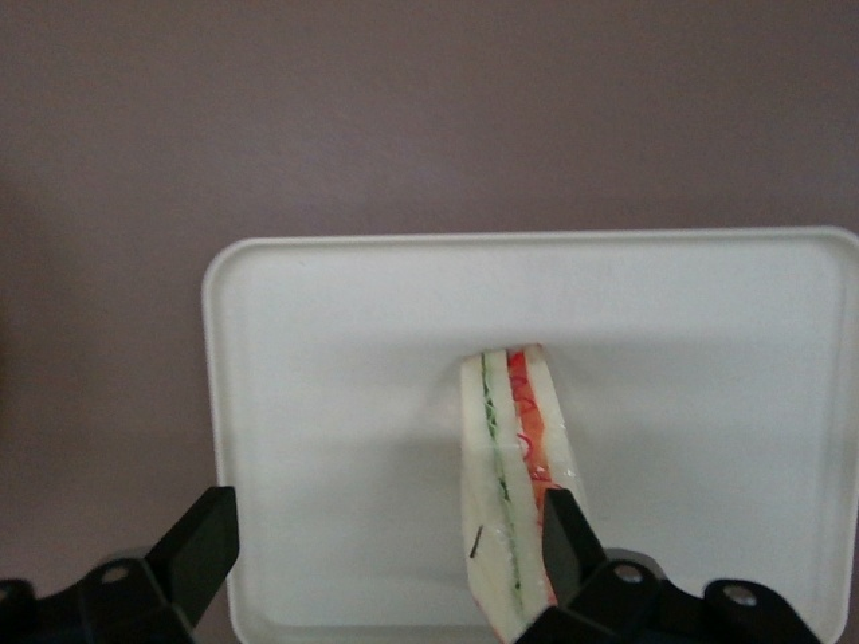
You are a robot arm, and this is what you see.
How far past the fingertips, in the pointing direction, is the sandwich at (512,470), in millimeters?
43mm
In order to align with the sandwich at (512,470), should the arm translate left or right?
Right
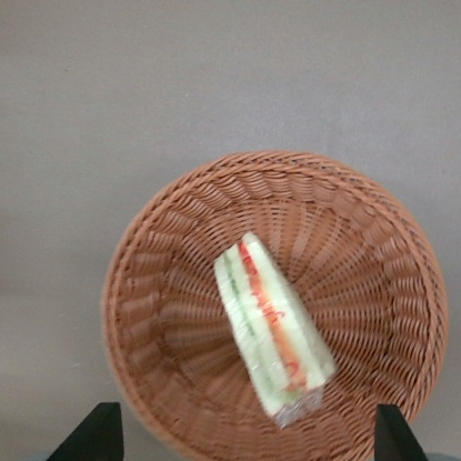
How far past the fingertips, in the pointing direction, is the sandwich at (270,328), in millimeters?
157mm
